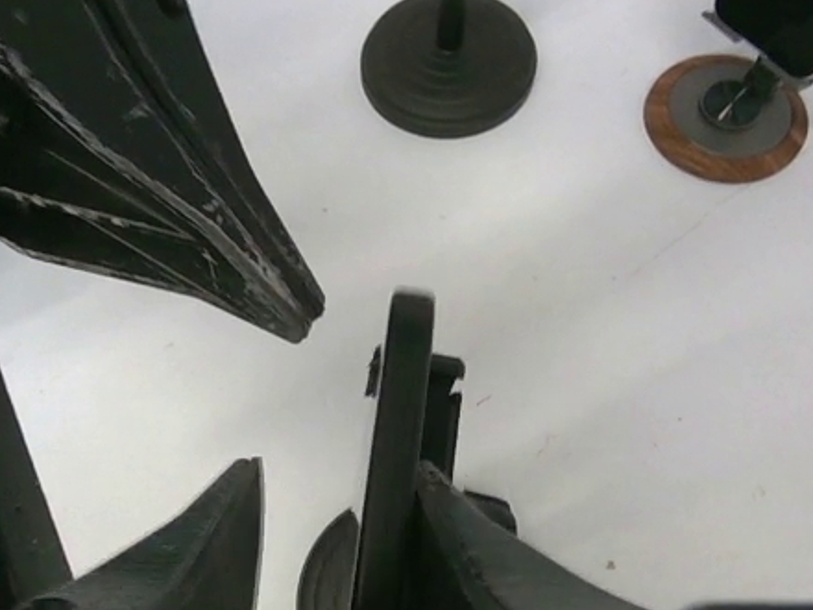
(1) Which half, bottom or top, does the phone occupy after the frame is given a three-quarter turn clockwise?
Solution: Top.
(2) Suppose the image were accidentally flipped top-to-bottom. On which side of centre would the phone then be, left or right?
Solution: Right.
